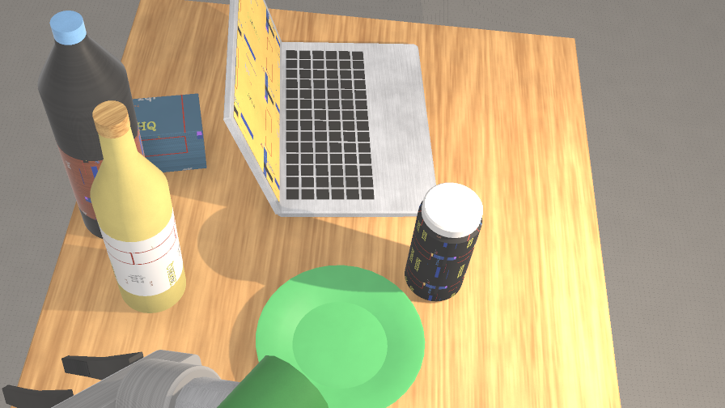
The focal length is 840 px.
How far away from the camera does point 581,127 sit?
3.884ft

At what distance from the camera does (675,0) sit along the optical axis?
7.551 feet

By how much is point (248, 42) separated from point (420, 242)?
0.33 metres

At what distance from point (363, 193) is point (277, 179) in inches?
4.33

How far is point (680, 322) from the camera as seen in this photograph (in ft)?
5.62

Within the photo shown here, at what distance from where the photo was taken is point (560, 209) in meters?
1.10

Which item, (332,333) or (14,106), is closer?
(332,333)

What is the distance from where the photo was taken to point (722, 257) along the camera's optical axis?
1815mm

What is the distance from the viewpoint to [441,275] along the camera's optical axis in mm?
949

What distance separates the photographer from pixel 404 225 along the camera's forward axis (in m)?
1.06

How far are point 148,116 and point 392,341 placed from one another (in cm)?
40.5

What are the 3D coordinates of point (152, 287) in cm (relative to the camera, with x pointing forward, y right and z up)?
(92.3, -23.0, -9.2)

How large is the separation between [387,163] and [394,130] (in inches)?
2.26

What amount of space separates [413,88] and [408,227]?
0.747 ft

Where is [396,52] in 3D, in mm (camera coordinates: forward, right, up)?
(1227, 50, 221)

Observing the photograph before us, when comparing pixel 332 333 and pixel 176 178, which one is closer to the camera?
pixel 332 333

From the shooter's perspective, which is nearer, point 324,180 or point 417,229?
point 417,229

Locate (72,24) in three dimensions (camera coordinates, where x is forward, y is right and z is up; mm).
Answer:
(791, -272, 168)

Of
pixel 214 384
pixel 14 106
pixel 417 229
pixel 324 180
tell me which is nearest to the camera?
pixel 214 384

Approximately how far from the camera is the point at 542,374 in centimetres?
96.0

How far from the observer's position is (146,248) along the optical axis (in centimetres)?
86.0

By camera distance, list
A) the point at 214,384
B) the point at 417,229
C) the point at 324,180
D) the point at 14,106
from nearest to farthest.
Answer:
the point at 214,384 < the point at 417,229 < the point at 324,180 < the point at 14,106

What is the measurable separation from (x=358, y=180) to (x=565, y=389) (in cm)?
36.0
